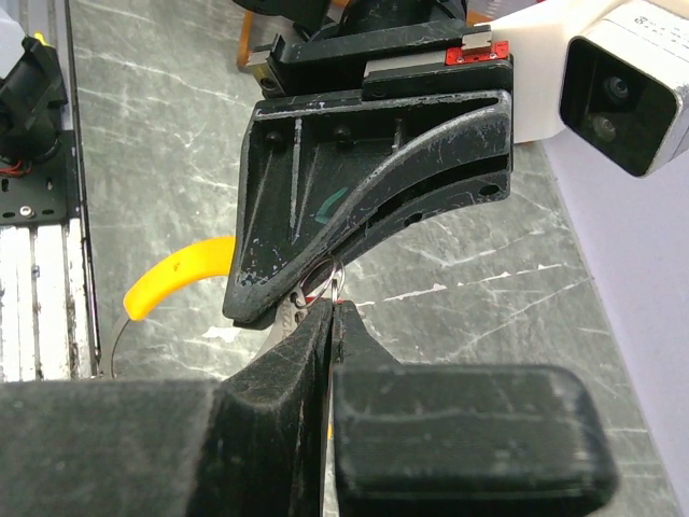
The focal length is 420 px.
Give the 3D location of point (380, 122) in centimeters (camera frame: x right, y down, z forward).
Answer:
(1.0, -4.8, 15.3)

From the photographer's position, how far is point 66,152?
0.481 metres

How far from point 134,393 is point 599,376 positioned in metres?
0.738

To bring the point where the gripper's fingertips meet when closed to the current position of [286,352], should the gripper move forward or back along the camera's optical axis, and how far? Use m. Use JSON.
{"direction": "back", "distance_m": 0.054}

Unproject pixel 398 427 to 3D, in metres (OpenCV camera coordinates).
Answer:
(0.003, 0.013, 0.031)

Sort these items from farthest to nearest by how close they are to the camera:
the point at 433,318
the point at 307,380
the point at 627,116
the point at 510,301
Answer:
the point at 510,301
the point at 433,318
the point at 627,116
the point at 307,380

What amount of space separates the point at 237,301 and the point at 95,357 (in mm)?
366

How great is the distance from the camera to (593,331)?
659 millimetres

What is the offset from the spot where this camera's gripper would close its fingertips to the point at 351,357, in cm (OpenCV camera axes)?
(0.3, 0.5, -5.9)

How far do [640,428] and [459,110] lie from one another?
0.701 m

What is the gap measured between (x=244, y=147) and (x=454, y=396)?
0.152 meters

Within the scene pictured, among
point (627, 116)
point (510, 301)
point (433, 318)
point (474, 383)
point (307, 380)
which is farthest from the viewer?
point (510, 301)

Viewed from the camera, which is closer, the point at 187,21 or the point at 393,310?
the point at 393,310

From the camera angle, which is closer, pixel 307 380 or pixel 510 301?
pixel 307 380

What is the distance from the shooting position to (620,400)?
2.080ft

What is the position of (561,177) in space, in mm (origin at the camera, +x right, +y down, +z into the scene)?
(364, -137, 734)

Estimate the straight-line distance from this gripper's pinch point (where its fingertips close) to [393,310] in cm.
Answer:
41.7

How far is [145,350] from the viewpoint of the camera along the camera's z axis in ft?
1.478

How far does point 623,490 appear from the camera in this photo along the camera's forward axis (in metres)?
0.588

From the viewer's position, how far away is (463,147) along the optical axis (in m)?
0.145

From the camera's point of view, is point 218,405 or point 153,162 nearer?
point 218,405

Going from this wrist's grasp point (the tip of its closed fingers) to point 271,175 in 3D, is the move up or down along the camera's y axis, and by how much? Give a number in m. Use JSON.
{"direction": "up", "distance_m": 0.049}

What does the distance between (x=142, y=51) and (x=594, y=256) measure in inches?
29.44

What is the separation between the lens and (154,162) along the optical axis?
0.517 metres

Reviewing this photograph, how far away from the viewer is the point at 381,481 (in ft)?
0.095

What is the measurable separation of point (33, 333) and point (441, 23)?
477 mm

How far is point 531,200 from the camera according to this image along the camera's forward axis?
2.299 feet
